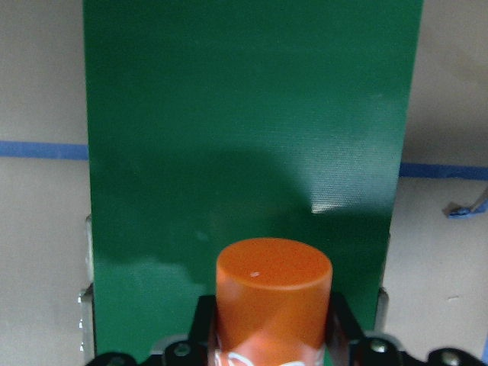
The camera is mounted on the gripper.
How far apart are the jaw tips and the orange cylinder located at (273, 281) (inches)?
1.5 inches.

